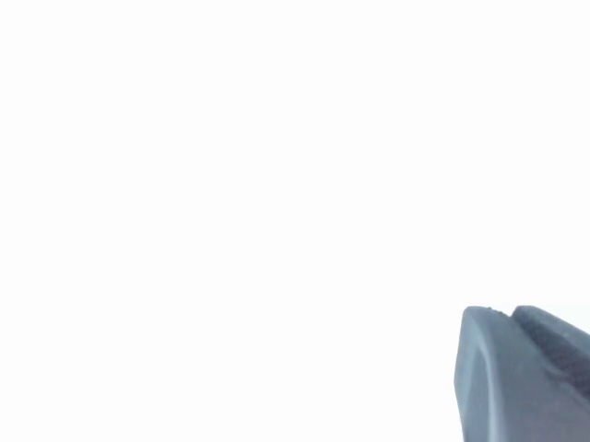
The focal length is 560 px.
[INFO] sensor-to-pixel (527, 427) distance (centimetres): 6.6
[INFO] pixel (582, 369) depth (centimetres): 8.7
[INFO] pixel (490, 371) distance to camera (centimetres): 9.0
[INFO] pixel (562, 400) z distance from camera (centimetres): 7.4
[INFO] Distance (pixel (466, 401), pixel (527, 427)) (centimetres): 4.6
